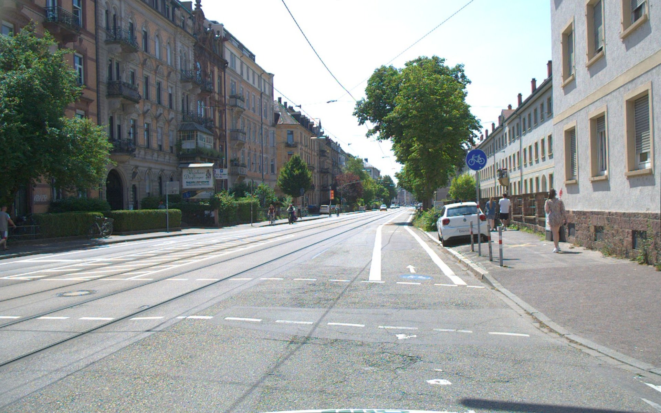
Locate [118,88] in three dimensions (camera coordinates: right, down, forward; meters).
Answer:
(-15.05, -7.60, 38.56)

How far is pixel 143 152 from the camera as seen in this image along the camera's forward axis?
43.8 meters

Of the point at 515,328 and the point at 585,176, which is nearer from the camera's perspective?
the point at 515,328

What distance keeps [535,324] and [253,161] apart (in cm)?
6731

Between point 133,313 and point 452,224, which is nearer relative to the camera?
point 133,313

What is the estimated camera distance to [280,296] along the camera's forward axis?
9.48 m

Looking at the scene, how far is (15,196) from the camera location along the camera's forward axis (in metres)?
24.7

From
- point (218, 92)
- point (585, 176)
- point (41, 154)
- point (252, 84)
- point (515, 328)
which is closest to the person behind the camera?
point (515, 328)

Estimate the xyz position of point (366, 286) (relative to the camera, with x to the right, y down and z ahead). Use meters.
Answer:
(0.58, 1.52, 10.59)

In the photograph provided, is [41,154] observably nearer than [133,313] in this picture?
No

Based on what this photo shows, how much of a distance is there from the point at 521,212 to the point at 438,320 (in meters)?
19.8

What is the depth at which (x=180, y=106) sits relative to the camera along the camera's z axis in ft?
167

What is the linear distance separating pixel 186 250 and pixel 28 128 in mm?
8864

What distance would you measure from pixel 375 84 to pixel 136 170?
19.9 meters

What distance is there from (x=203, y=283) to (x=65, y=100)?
62.3ft

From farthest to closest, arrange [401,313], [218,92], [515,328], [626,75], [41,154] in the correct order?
[218,92] > [41,154] > [626,75] > [401,313] > [515,328]

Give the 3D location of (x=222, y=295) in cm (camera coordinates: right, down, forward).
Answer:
(-201, 156, 987)

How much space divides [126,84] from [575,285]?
36.0m

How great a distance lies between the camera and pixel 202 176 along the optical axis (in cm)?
4323

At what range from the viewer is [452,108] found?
3728cm

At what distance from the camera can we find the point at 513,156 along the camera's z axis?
62622 millimetres

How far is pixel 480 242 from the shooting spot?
19093 mm

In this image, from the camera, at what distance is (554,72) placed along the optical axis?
19175 millimetres
